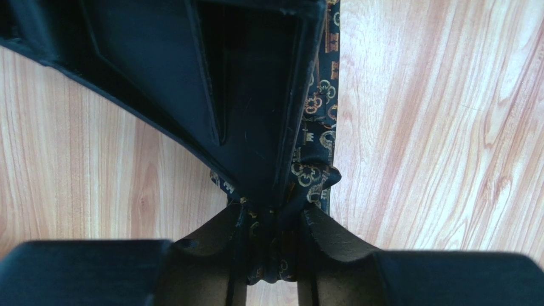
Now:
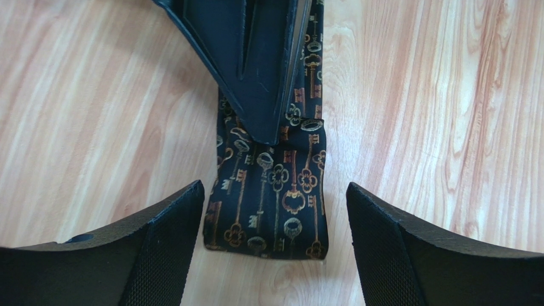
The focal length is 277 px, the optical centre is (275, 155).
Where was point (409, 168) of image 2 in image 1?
[441, 126]
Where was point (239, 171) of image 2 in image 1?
moved
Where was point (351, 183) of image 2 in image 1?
moved
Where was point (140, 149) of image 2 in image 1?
[138, 140]
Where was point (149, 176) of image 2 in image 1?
[156, 167]
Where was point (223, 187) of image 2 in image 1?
moved
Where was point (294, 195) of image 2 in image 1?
moved
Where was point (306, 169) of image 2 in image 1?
moved
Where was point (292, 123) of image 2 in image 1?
moved
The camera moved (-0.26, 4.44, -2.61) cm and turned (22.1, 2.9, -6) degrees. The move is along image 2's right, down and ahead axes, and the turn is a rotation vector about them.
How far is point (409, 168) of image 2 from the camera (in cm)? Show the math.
Match in image 1: (441, 126)
Lens distortion: small
Corrected for the turn = (441, 126) rotated by (-22.1, -2.9, 6) degrees = (426, 252)
Disparity in y = 252 − 168 = 84 px
Pixels from centre = 252 − 155 = 97 px
Depth = (focal length × move down − pixels from centre × move ahead) ÷ disparity = (277 × 4.44 − 97 × (-2.61)) ÷ 84 = (1229.88 − (-253.17)) ÷ 84 = 1483.05 ÷ 84 = 17.7 cm
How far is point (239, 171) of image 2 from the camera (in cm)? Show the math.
Match in image 1: it moved, so can't triangulate
Depth by eye ≈ 15.3 cm
